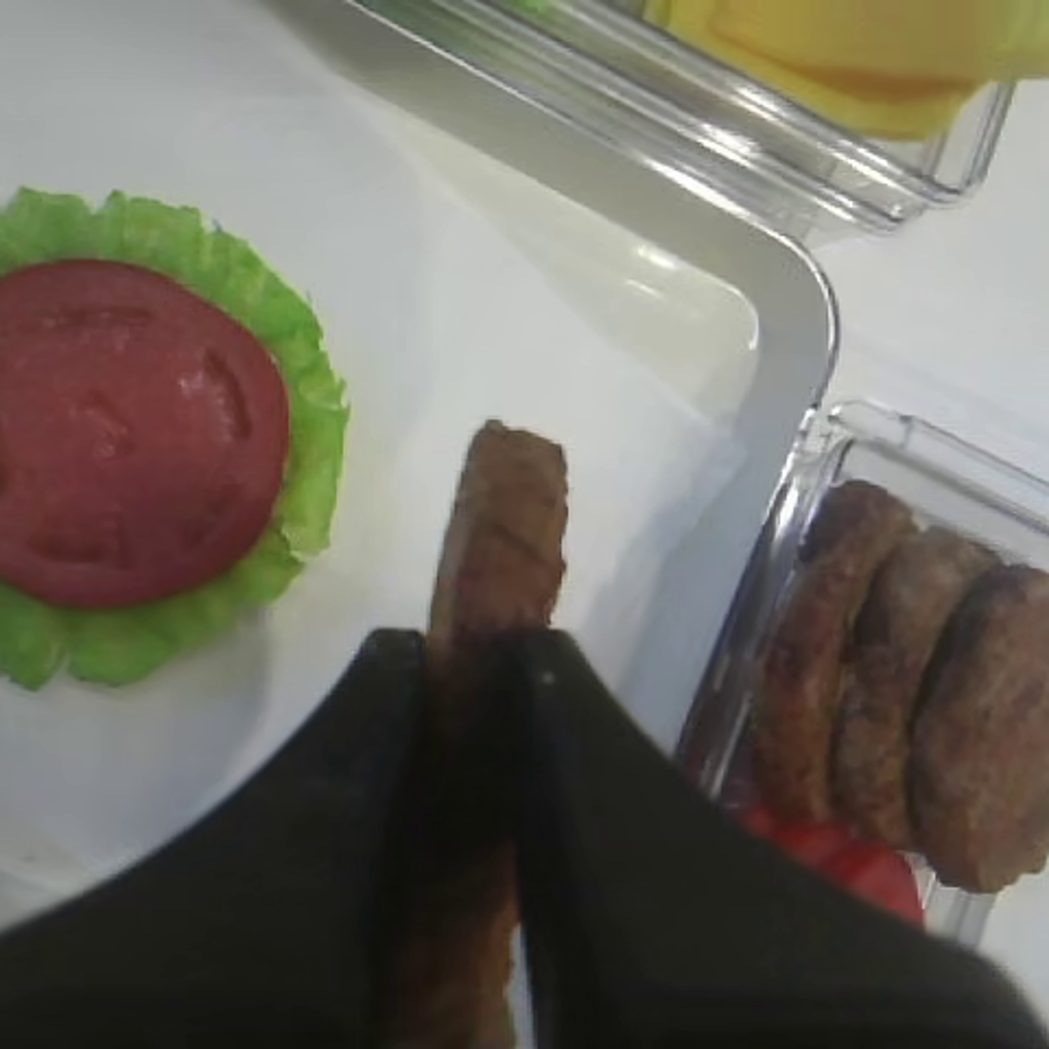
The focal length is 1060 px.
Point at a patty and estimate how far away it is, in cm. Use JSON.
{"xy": [1004, 711], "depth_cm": 27.8}
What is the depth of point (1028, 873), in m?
0.309
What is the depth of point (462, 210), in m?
0.305
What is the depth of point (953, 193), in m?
0.264
